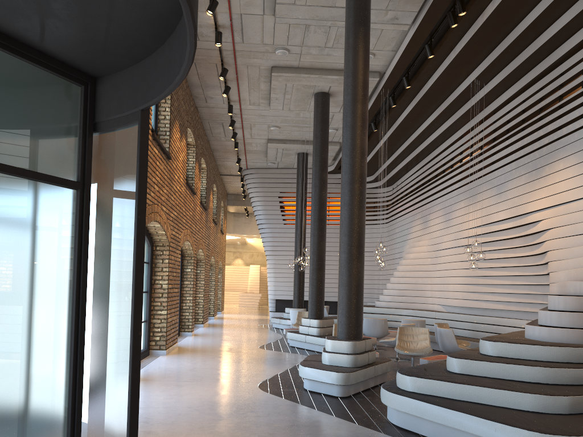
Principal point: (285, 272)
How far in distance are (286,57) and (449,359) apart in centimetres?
738

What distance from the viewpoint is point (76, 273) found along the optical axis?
3.06 metres

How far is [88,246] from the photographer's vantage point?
3.12 metres

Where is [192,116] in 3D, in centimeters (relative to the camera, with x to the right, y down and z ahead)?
(-236, -393, 1266)

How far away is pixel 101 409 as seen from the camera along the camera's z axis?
3.07m

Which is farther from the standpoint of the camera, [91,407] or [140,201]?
[91,407]

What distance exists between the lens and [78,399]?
3.07 metres

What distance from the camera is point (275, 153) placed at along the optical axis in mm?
17344

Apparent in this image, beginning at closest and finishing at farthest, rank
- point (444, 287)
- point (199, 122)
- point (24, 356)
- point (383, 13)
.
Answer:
point (24, 356) → point (383, 13) → point (444, 287) → point (199, 122)

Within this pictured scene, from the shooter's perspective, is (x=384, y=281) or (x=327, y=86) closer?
(x=327, y=86)

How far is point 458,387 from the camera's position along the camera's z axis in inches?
195

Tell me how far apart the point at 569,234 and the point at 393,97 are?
5.65 meters

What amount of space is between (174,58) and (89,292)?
1.53 metres

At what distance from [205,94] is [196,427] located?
953cm

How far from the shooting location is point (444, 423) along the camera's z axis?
4668 millimetres

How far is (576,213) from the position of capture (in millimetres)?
7539

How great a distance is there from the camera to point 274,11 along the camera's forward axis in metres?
8.57

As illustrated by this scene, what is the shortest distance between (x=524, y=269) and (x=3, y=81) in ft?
31.4

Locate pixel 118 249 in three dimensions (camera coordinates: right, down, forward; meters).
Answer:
(-1.01, -0.14, 3.03)

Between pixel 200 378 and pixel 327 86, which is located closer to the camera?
pixel 200 378

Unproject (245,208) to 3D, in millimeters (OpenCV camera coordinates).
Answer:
(-2368, -3804, 29711)

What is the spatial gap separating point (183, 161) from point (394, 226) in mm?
8972

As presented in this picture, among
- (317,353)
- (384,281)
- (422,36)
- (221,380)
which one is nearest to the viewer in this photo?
(221,380)
